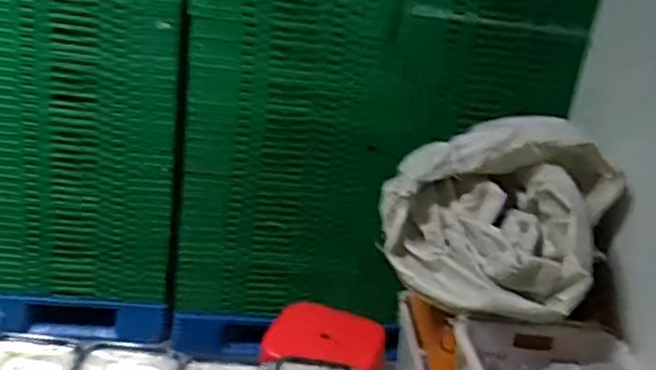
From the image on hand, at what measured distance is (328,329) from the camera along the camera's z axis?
158.3 cm

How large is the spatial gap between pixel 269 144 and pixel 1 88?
0.768m

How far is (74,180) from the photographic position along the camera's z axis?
191.6cm

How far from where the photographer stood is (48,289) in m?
1.983

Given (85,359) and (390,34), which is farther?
(390,34)

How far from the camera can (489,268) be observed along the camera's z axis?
148.1 centimetres

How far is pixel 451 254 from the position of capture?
1.588 m

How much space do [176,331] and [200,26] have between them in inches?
37.38

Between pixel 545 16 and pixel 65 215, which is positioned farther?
pixel 65 215

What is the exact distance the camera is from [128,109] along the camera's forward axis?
1880 millimetres

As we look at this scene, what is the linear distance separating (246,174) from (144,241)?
0.397 m

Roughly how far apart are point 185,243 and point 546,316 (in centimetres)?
109.2

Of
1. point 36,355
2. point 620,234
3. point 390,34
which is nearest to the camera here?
point 36,355

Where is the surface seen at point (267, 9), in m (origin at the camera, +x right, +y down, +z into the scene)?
(-0.167, -0.484, 1.798)

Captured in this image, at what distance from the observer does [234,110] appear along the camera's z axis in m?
1.841

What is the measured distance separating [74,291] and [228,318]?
1.590 ft

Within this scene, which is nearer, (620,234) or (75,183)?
(620,234)

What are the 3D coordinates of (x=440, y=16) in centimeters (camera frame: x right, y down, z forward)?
(30.0, -45.2, 175.1)

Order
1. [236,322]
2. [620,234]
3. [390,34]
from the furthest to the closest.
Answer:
[236,322], [390,34], [620,234]

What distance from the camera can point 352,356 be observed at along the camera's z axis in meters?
1.570

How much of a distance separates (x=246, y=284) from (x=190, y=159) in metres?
0.448

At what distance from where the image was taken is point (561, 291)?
1.373 m

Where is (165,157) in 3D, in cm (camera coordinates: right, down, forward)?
(-47.5, -8.0, 190.6)
